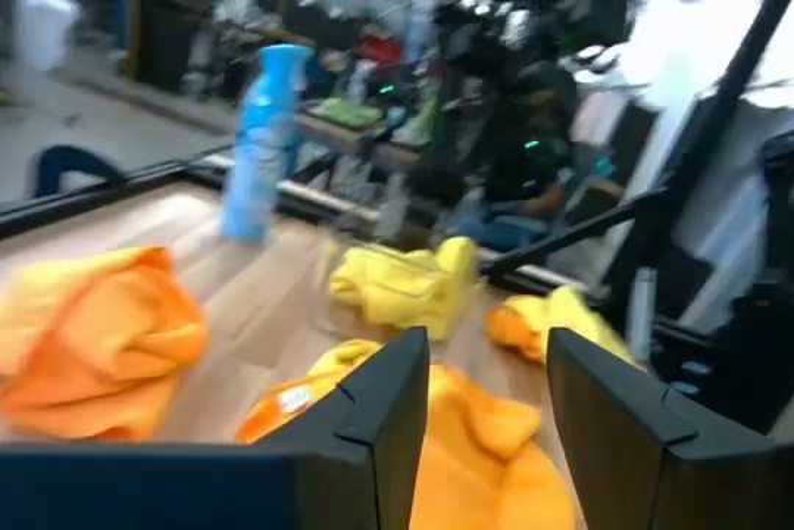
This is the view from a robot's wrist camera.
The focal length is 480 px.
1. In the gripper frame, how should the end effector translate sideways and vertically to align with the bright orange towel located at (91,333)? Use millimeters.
It's 240mm to the left and 86mm down in the gripper's frame.
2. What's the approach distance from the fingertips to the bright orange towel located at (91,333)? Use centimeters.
Something like 17.2cm.
